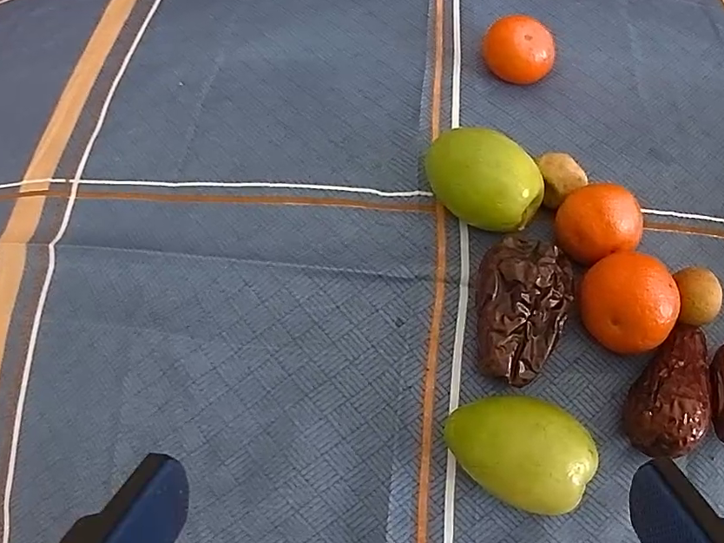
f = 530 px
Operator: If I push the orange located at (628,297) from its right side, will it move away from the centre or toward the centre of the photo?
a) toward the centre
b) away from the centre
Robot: a
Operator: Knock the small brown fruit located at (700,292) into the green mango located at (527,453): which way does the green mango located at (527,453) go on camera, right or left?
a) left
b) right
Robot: a
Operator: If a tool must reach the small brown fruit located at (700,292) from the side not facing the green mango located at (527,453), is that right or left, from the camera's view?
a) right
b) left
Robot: a
